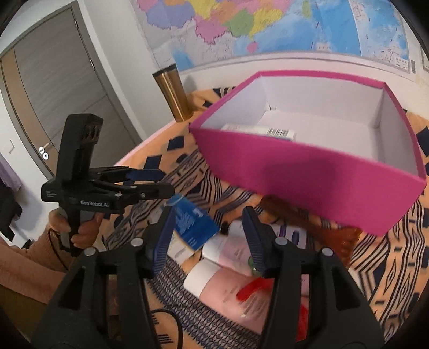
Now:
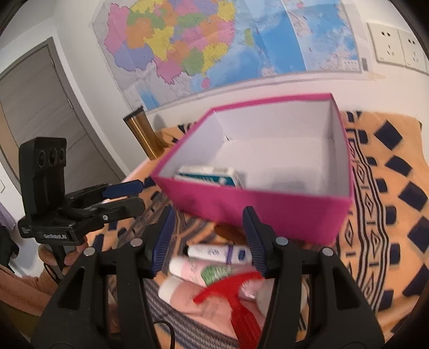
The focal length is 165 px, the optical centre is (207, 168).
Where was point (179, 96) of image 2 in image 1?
[219, 57]
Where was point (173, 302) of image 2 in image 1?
[205, 296]
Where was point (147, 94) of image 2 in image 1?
[181, 54]
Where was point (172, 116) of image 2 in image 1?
[206, 79]
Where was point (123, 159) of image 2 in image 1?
[142, 124]
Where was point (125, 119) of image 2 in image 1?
[154, 74]
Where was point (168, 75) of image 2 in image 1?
[209, 34]
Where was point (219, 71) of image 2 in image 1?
[270, 36]
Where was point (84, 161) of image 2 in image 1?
hidden
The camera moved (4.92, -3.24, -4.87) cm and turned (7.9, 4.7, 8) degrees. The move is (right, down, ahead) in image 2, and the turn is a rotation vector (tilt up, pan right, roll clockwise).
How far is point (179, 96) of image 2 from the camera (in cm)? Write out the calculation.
Same point in image 1: (219, 57)
Lens distortion: too large to triangulate
Depth: about 50.8 cm
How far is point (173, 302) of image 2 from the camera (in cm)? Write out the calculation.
Same point in image 1: (205, 296)
Lens distortion: too large to triangulate
Depth: about 15.4 cm
